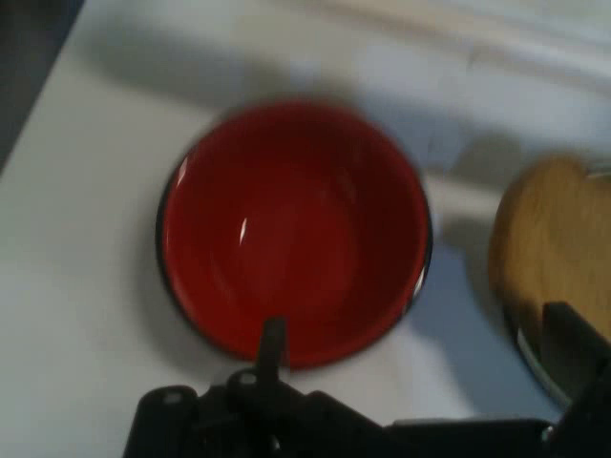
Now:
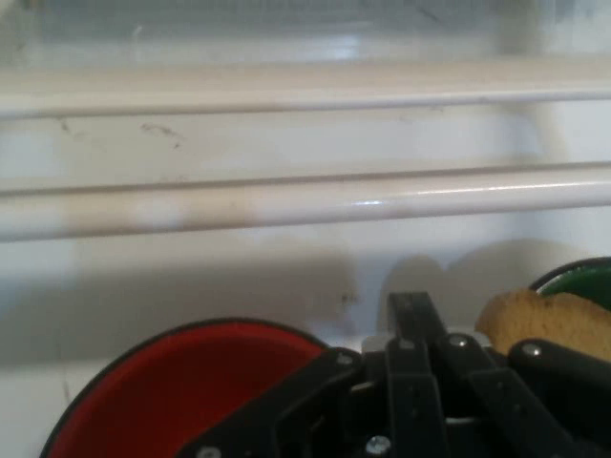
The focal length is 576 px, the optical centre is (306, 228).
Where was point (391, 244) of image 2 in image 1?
[485, 118]
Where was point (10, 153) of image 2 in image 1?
out of view
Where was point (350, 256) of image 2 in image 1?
[446, 115]
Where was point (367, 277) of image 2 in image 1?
[453, 135]
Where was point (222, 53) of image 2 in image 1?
out of view
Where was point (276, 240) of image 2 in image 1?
[391, 83]
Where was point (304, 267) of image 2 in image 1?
[405, 110]
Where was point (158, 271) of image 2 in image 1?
[293, 75]
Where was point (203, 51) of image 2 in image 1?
out of view
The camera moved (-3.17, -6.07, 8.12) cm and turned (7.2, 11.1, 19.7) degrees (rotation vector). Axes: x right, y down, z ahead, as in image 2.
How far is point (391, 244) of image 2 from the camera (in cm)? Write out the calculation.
In image 1: (485, 118)
Lens distortion: small
With the camera's turn undone = (485, 118) rotated by (-7.2, -11.1, -19.7) degrees = (335, 161)
Disparity in y = 161 - 244 = -83 px
Pixels from centre = 161 - 228 = -67 px
Depth = (focal length × move down - pixels from centre × move ahead) / disparity = (576 × (-6.07) - (-67) × 8.12) / (-83) = (-3496.32 - (-544.04)) / (-83) = -2952.28 / (-83) = 35.6 cm
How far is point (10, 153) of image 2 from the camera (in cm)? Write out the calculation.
In image 1: out of view, so can't triangulate
Depth by eye ≈ 35.7 cm
